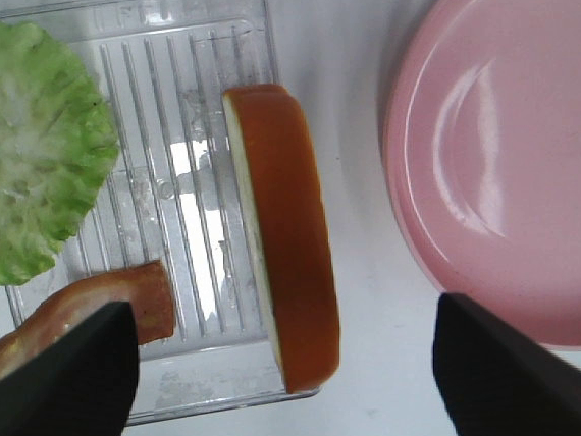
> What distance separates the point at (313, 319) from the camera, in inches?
5.4 inches.
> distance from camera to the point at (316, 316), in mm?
138 millimetres.
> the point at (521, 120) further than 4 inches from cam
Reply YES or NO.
YES.
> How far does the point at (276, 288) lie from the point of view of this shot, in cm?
13.5 centimetres.
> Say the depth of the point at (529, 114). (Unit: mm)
265 millimetres.
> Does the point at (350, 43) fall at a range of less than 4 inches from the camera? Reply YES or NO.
NO.
